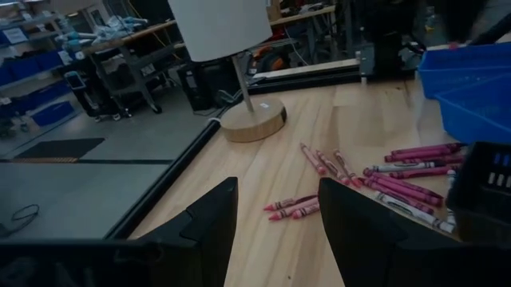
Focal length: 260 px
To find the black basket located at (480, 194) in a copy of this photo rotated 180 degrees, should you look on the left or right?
left

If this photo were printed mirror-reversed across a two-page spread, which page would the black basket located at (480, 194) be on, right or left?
left

